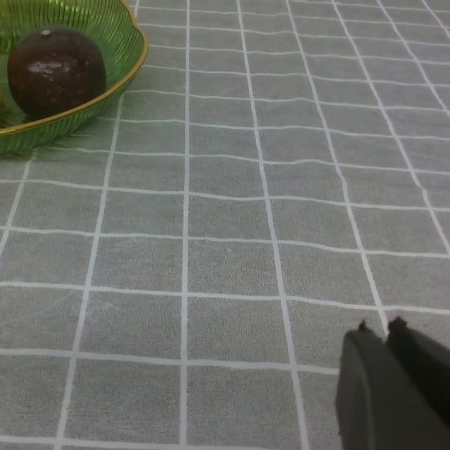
Query: After a pan to centre the maroon fruit located at (57, 67) that goes twice as far as needed, on which side of centre does the maroon fruit located at (57, 67) end up, left or right?
[a] right
[b] left
Result: [a] right
Query: Moving the maroon fruit located at (57, 67) the greatest distance sideways to touch a side border, which border, left or right, would it touch?
[a] left
[b] right
Result: [b] right
